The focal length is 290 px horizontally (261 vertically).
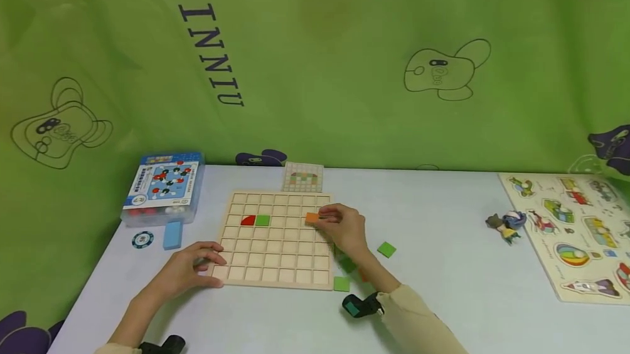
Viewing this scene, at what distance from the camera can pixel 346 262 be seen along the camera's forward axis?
517 mm

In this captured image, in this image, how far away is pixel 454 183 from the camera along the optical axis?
64.8cm

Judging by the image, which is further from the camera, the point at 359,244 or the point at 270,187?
the point at 270,187

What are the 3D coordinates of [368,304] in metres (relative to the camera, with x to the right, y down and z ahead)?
(0.075, 0.202, 0.412)

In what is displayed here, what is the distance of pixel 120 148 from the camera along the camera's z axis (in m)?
0.588

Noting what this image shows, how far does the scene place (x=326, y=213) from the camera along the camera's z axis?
0.557 metres

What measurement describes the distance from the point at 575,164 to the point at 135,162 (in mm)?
937

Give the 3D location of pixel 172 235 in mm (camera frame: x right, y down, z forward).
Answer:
(-275, 126, 548)

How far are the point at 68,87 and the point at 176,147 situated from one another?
9.94 inches

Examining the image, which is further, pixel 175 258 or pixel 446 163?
pixel 446 163

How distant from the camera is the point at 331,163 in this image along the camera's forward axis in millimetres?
677

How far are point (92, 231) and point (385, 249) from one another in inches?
20.68

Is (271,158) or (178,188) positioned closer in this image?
(178,188)

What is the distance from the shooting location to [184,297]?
467mm

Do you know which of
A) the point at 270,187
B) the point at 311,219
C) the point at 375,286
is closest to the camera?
the point at 375,286

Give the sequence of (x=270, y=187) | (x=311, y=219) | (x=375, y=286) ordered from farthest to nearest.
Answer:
1. (x=270, y=187)
2. (x=311, y=219)
3. (x=375, y=286)

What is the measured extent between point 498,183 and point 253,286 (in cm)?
55.1

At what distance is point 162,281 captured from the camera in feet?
1.365

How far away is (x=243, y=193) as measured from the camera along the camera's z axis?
0.624 m

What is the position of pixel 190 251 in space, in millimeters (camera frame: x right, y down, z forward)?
(-206, 137, 471)

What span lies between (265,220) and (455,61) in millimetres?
435

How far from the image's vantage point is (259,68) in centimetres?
47.4

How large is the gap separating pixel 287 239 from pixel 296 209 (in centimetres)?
7.7
